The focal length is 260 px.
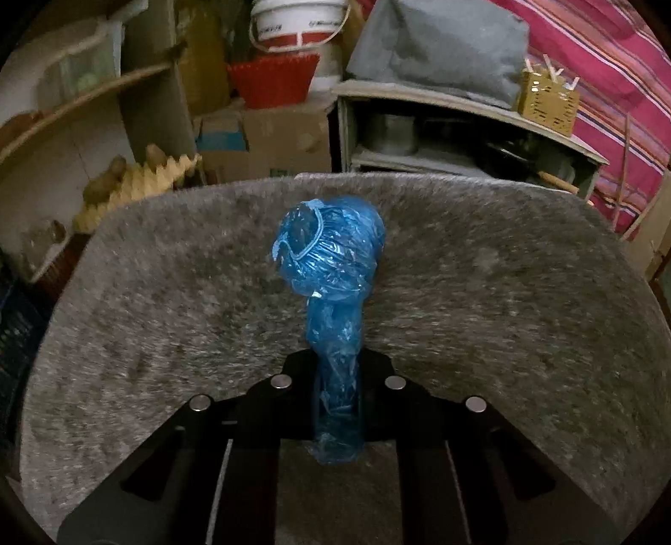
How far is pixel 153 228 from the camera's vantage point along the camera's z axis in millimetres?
223

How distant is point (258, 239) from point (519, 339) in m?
0.210

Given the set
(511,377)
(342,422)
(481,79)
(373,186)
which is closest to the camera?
(342,422)

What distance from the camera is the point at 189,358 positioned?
0.466ft

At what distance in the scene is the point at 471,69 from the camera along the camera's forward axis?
0.434 metres

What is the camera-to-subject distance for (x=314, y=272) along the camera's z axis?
0.102 meters

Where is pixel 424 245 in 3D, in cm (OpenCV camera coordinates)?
(7.0, -2.1, 19.9)

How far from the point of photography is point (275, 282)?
18.0 centimetres

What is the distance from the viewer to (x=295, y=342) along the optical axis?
15.1cm

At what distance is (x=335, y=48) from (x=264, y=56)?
8.45 inches

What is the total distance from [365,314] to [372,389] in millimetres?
89

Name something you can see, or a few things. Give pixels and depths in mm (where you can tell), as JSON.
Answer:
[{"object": "crumpled blue plastic bag", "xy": [332, 261], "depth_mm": 103}, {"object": "white bucket", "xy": [294, 23]}, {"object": "red basket", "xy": [274, 78], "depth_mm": 460}, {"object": "egg tray", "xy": [138, 184], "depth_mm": 469}]

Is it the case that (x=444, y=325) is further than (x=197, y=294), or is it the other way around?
(x=197, y=294)

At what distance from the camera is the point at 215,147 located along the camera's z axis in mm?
537

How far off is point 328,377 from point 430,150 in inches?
31.28

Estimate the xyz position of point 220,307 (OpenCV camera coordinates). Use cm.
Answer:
(-7.9, 2.4, 16.8)

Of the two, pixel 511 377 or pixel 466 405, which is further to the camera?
pixel 511 377

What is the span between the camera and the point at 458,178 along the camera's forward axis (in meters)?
0.265
